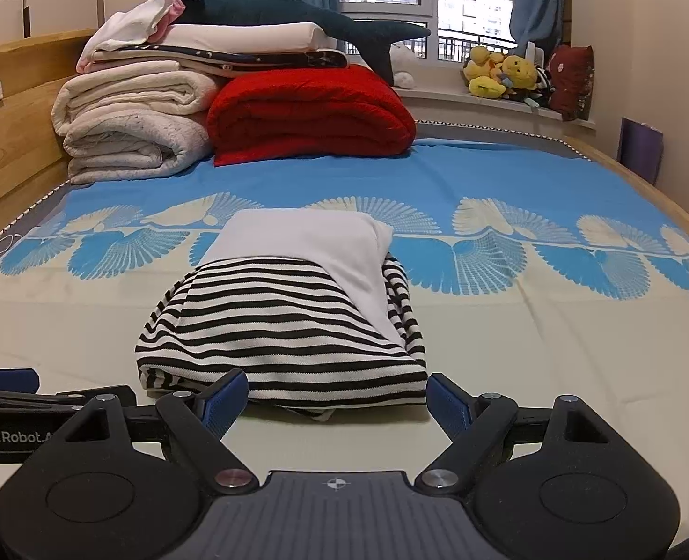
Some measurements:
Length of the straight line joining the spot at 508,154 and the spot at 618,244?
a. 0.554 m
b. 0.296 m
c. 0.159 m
a. 0.554 m
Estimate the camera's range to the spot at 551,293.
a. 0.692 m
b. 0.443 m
b. 0.443 m
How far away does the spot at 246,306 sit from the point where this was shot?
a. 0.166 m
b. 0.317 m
b. 0.317 m
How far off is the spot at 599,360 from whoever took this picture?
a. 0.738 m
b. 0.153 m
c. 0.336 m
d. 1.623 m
c. 0.336 m
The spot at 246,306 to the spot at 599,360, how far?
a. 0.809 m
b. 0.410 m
b. 0.410 m
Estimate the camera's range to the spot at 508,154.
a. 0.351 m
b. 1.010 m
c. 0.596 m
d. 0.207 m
b. 1.010 m
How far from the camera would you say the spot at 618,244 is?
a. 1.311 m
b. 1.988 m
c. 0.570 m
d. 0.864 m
c. 0.570 m
